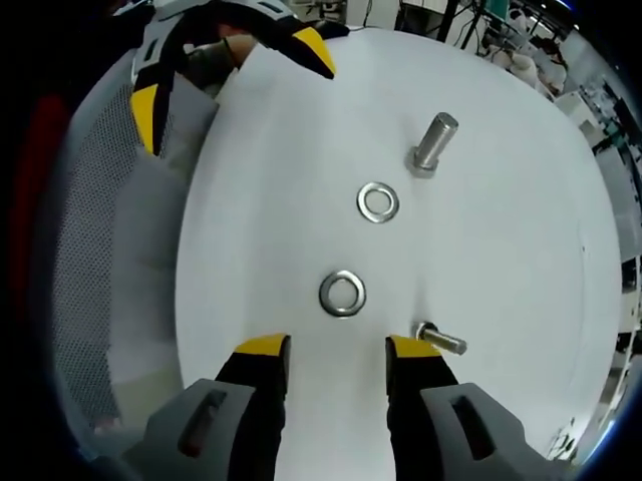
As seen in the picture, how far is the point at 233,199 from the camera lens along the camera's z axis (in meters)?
0.179

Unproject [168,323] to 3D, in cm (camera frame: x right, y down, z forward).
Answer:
(-17.9, 8.9, 17.5)

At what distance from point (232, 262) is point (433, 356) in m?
0.160

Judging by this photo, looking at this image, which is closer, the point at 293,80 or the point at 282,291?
the point at 282,291

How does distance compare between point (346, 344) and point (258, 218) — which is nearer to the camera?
point (346, 344)

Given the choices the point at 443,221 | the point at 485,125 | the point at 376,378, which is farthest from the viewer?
the point at 485,125

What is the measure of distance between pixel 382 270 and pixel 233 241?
4.99 inches

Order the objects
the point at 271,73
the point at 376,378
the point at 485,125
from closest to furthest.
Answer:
the point at 376,378 < the point at 485,125 < the point at 271,73

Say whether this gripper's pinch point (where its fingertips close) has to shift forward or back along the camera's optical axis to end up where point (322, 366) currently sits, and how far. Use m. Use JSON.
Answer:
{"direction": "forward", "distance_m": 0.021}

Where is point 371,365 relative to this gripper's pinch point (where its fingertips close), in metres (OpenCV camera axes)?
(0.030, 0.034, 0.020)

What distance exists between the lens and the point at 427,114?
0.653 feet

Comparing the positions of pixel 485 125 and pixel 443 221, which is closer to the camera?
pixel 443 221

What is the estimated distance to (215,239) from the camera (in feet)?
0.561

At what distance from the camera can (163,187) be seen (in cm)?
16.8

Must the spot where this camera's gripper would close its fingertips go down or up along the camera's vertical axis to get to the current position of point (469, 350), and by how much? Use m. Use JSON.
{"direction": "down", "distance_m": 0.035}

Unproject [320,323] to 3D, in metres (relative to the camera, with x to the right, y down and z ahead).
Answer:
(-0.006, 0.061, 0.155)

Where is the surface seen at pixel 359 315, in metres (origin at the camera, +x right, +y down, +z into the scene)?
(0.024, 0.055, 0.155)

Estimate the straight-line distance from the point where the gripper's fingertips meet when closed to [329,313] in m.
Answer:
0.031

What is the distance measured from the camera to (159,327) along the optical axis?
0.165 meters

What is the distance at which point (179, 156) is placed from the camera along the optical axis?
17.9 cm

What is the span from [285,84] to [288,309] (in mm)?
263

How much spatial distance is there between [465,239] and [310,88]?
242mm

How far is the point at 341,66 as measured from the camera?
0.222 m

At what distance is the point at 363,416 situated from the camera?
0.135 m

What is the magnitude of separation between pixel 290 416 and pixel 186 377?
0.357 ft

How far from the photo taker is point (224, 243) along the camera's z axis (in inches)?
6.70

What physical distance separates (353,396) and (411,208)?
0.166 metres
